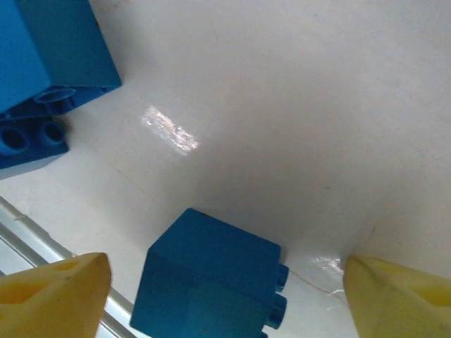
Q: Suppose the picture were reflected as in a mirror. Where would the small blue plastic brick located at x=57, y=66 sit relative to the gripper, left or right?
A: Right.
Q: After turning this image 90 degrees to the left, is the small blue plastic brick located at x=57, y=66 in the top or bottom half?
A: Bottom.
